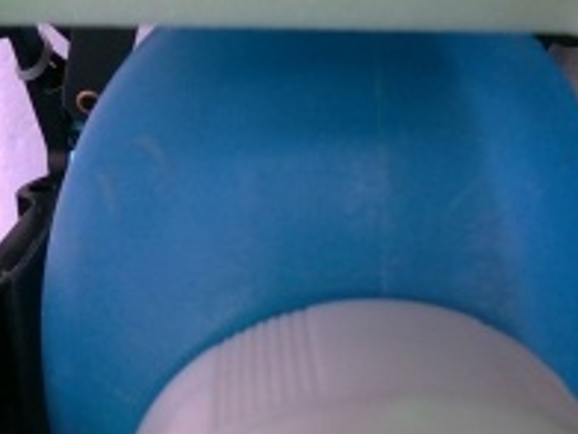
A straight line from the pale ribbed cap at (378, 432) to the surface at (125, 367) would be 34 millimetres long.
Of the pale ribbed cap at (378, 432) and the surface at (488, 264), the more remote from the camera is the surface at (488, 264).
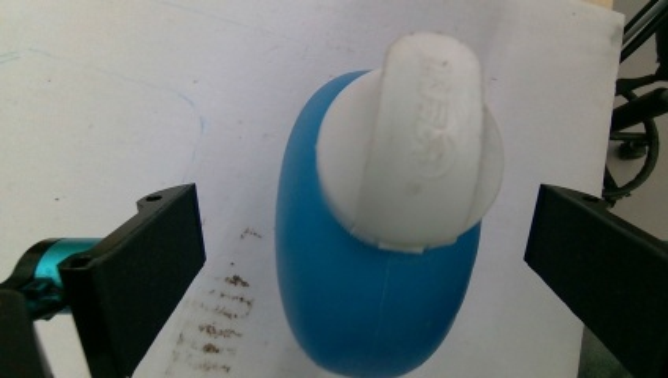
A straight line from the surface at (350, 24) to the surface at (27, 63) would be 251 millimetres long.
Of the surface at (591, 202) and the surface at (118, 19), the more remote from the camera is the surface at (118, 19).
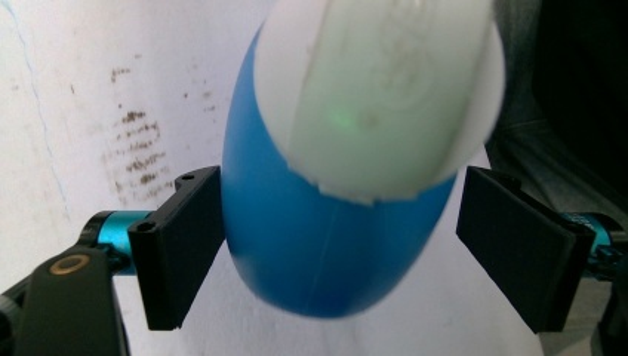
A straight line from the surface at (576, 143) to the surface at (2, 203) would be 478 millimetres long.
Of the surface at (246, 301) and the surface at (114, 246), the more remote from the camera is the surface at (246, 301).
